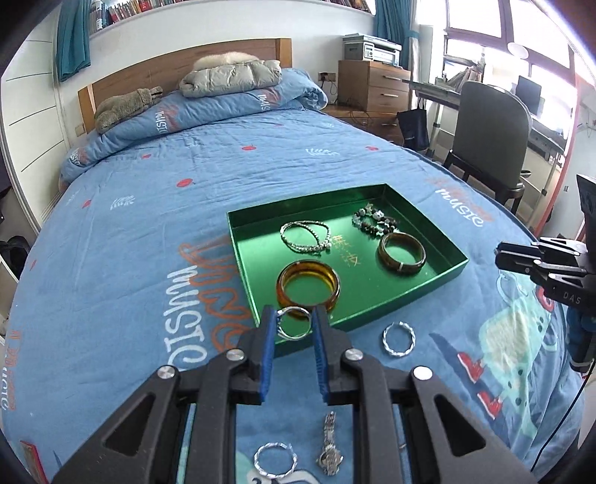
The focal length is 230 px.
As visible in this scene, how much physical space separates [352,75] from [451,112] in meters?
0.873

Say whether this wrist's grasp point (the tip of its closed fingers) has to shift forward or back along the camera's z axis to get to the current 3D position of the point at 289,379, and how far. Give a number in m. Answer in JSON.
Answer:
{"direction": "forward", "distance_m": 0.066}

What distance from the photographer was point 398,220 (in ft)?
1.218

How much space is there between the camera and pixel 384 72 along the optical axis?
123.1 cm

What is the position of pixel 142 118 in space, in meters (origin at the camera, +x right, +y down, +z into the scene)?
(-0.750, -0.649, 0.798)

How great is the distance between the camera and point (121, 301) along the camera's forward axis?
25.1 cm

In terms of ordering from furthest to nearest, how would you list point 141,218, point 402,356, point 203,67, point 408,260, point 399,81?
point 399,81 → point 203,67 → point 141,218 → point 408,260 → point 402,356

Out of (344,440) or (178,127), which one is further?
(178,127)

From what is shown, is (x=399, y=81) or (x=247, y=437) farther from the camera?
(x=399, y=81)

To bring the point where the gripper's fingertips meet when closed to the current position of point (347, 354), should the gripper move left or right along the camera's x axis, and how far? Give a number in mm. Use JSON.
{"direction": "right", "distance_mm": 19}

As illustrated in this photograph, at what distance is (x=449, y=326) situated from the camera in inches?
8.82

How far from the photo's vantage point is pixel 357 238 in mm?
335

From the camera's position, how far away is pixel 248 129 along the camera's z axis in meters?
0.819

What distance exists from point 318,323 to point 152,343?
221mm

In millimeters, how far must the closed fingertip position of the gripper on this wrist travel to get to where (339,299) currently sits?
141

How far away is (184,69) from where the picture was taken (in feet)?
3.290

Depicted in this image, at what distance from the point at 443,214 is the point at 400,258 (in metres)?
0.193

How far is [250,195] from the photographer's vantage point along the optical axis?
16.95 inches

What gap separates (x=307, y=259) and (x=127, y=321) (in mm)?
260

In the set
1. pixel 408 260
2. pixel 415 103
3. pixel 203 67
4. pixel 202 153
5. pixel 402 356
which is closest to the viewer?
pixel 402 356

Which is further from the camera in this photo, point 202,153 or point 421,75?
point 421,75

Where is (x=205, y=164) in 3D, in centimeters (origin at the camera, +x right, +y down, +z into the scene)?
(-24.5, -23.6, 56.3)

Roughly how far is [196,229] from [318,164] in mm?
345

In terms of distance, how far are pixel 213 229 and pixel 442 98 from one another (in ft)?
5.045

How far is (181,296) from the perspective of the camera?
26.1 centimetres

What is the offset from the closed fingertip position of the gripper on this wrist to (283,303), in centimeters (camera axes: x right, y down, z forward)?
(-1.2, 2.3, 11.5)

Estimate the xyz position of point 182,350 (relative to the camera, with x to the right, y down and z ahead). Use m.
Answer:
(-0.123, 0.109, 0.211)
